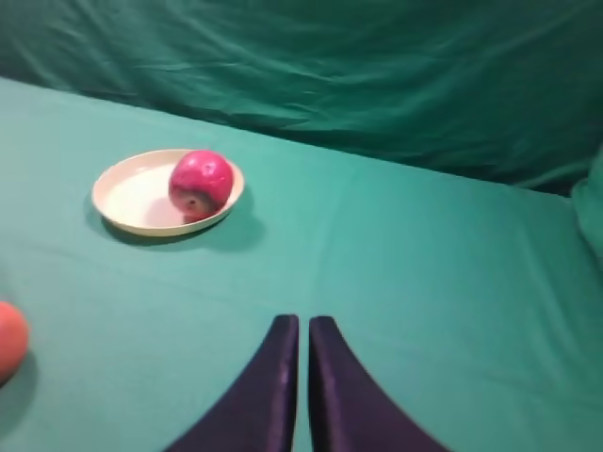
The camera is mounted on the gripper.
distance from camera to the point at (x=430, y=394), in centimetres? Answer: 40.4 centimetres
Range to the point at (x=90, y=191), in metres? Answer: 0.615 metres
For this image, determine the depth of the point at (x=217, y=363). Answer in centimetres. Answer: 41.6 centimetres
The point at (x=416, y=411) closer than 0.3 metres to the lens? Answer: No
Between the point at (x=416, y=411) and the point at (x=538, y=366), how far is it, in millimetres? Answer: 132 millimetres
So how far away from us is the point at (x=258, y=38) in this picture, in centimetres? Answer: 71.8 centimetres
